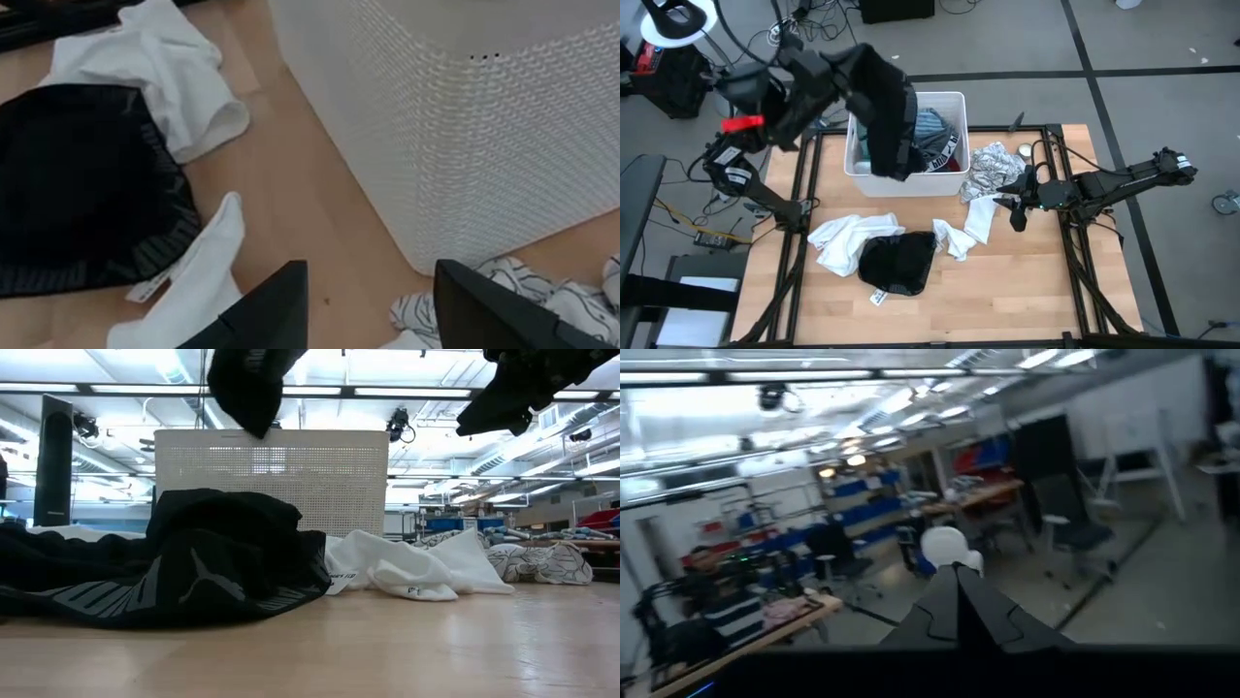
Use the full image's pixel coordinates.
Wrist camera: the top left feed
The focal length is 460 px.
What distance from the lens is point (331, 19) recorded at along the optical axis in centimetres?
29.9

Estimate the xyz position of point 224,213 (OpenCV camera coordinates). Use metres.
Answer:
(-0.058, 0.027, 0.320)

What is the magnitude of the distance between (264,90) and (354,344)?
303 mm

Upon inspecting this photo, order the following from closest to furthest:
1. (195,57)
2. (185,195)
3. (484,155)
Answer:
(484,155) < (185,195) < (195,57)

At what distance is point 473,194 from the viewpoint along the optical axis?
0.248 meters

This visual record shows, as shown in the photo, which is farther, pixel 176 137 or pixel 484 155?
pixel 176 137

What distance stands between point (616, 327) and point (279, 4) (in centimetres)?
36.7

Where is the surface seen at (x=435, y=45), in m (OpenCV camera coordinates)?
(0.049, -0.050, 0.180)

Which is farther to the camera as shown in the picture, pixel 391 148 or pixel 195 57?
pixel 195 57

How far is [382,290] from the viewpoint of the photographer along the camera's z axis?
32.4 centimetres

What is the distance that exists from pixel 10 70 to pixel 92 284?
15.27 inches

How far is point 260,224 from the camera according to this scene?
1.243 ft

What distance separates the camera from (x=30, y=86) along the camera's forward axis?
1.859 feet

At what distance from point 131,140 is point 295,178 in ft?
0.468

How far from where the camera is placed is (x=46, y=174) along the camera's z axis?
373 millimetres

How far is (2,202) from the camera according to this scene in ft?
1.198

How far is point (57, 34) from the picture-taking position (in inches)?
24.98
